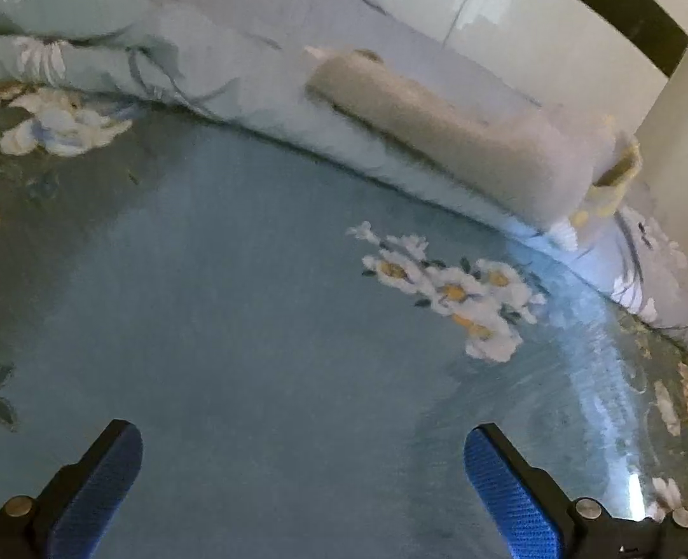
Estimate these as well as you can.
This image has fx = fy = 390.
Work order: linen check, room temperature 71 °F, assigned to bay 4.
**Question:** Is the point seen at <179, 46> farther from the camera than the surface at <32, 343>, or is it the other way around?
**Answer:** the point seen at <179, 46>

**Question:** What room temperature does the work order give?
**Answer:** 71 °F

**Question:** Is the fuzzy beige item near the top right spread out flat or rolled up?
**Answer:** Rolled or bundled up

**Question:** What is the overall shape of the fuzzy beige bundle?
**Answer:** Long and roughly cylindrical

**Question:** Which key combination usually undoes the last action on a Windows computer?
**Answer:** Ctrl+Z

**Question:** What depth does the camera see the surface at <585, 229> at?
**Answer:** 0.461 m

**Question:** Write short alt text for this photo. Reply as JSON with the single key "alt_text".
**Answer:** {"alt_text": "Two gripper fingers above a blue-grey floral fabric surface, with a fuzzy beige bundle lying near the top right."}

**Question:** Estimate the camera's range to the point seen at <268, 306>.
**Answer:** 0.275 m

